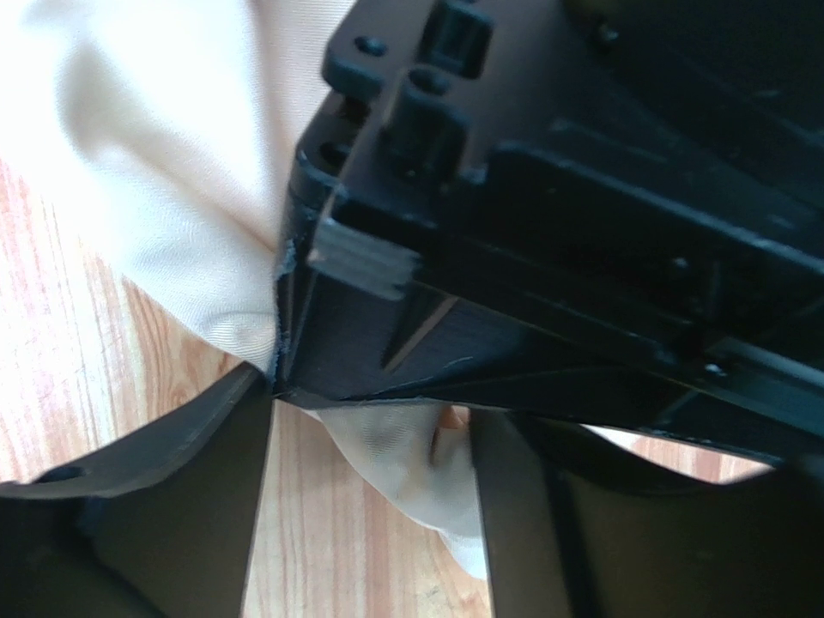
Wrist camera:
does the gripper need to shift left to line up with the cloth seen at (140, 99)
Yes.

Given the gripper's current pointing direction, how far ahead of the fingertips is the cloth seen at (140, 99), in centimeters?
3.8

